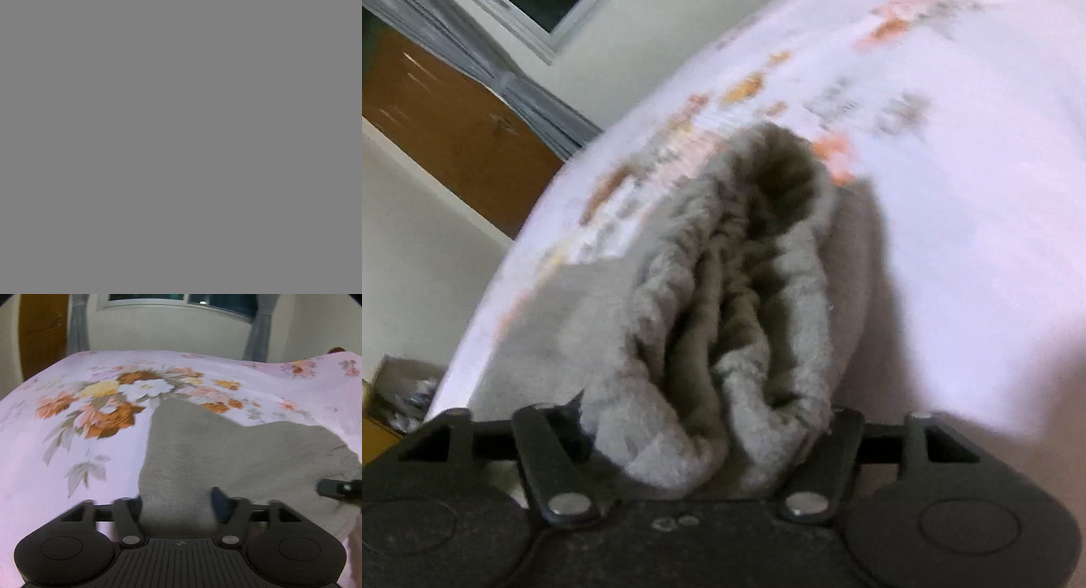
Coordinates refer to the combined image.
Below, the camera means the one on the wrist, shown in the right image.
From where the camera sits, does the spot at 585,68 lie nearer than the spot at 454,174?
yep
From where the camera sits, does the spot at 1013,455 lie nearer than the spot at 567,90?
yep
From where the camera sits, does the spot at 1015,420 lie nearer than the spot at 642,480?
nope
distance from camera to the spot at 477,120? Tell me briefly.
About 1.82 m from the camera.
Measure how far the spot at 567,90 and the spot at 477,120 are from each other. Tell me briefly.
Around 0.62 m.
